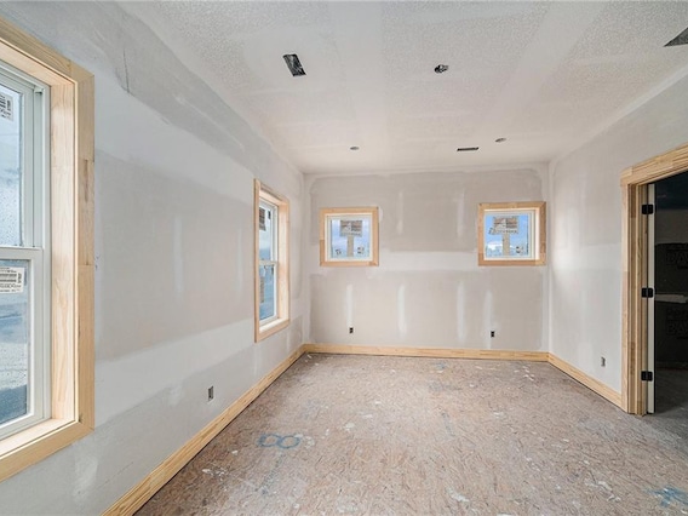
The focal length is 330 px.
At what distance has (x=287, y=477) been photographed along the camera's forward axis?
2044mm

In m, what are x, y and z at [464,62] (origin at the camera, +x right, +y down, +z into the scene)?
(0.82, -1.33, 2.23)

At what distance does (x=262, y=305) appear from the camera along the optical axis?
3.91 m

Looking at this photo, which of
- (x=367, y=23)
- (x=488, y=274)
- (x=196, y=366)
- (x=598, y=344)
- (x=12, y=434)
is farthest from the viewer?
(x=488, y=274)

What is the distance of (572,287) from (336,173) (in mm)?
3482

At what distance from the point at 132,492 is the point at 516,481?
2.21m

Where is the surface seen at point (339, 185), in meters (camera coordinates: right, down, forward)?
(-0.06, -1.10, 5.02)

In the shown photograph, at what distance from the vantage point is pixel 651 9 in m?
1.76

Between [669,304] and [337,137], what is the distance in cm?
477

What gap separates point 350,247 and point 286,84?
2.87 m

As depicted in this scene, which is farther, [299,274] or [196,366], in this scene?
[299,274]

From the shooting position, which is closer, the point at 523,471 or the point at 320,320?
the point at 523,471

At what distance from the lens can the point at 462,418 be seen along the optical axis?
9.38 feet

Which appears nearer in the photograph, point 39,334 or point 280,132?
point 39,334

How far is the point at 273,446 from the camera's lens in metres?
2.39

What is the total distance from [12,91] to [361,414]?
9.90 feet

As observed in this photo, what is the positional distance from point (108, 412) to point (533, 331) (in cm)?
484

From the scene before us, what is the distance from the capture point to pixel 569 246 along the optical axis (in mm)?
3997

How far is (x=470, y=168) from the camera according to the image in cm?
471

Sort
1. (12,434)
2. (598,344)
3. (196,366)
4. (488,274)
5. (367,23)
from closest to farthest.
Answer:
(12,434) → (367,23) → (196,366) → (598,344) → (488,274)

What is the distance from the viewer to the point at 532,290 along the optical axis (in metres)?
4.59

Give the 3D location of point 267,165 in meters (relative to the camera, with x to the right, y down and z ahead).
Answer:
(-0.84, -1.02, 3.60)

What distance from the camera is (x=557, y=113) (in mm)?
3033
